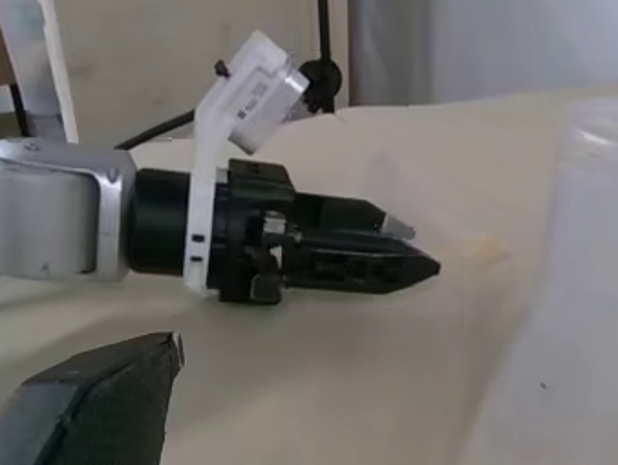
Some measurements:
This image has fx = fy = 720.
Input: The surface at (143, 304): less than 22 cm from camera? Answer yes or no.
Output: no
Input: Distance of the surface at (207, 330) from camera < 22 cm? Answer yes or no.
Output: no
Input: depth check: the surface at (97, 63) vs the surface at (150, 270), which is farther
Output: surface at (97, 63)
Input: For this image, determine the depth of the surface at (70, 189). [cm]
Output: 32
